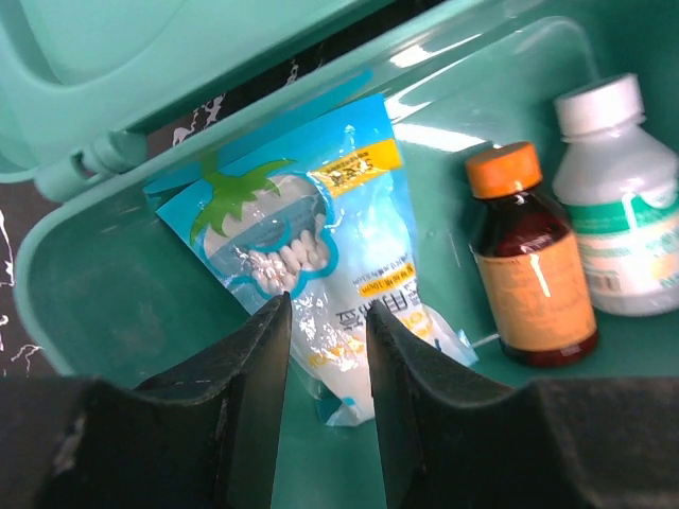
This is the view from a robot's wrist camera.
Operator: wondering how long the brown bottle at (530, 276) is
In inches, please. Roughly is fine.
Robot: 4 inches
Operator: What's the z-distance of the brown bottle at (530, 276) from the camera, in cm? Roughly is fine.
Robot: 17 centimetres
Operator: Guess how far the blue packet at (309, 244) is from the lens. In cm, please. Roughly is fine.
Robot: 17 centimetres
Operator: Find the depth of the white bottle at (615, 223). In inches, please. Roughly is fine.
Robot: 7 inches
